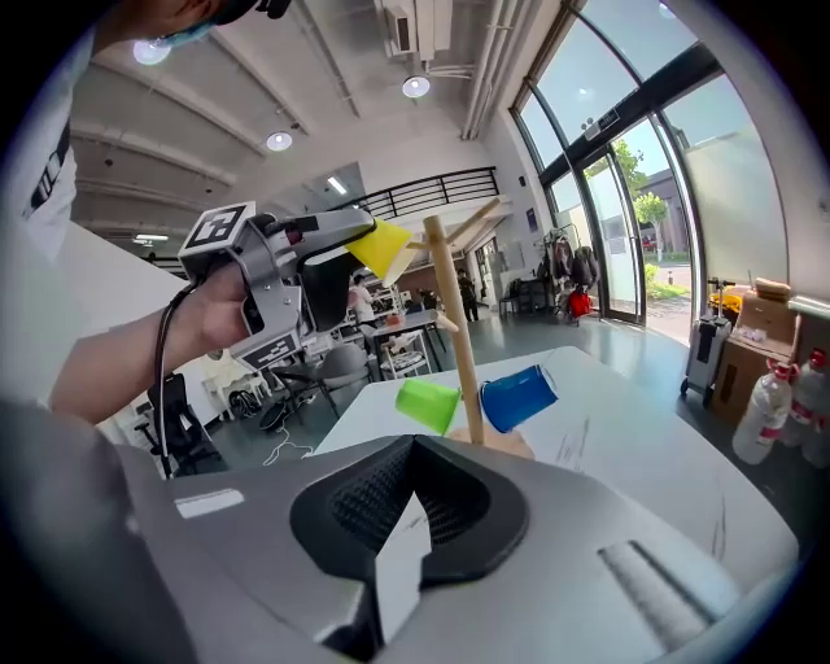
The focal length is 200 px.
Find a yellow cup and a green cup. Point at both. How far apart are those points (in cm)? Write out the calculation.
Yellow cup: pixel (384, 252), depth ≈ 19.3 cm
Green cup: pixel (431, 405), depth ≈ 24.0 cm
Difference across the image ≈ 18.2 cm
Depth difference = 24.0 - 19.3 = 4.7 cm
Total distance = √(difference across the image² + depth difference²) = √(18.2² + 4.7²) = 18.8 cm
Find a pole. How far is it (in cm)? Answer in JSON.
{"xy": [445, 272], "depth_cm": 20.4}
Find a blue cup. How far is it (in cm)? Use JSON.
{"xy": [511, 400], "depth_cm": 20.7}
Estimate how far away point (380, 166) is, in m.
3.996
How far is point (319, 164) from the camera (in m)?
3.868
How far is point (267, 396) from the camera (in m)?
3.036
